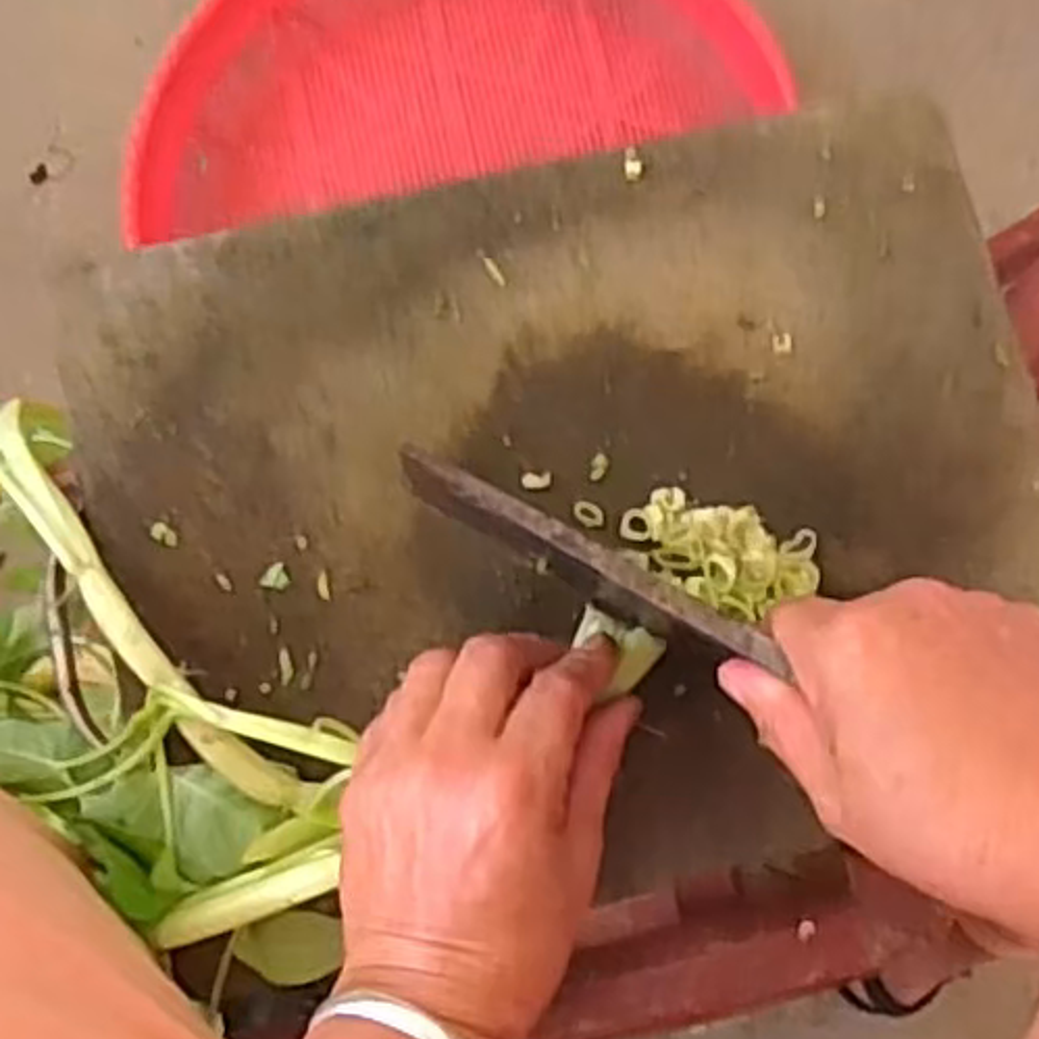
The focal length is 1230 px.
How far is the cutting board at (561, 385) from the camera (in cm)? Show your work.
Edge pixels: (78, 488), (1037, 488)
Actual size: about 36.0 cm
Size in the image = 1037 - 78 = 959 px
Distance = focal length * actual size / size in the image = 1230 * 36.0 / 959 = 46.2 cm
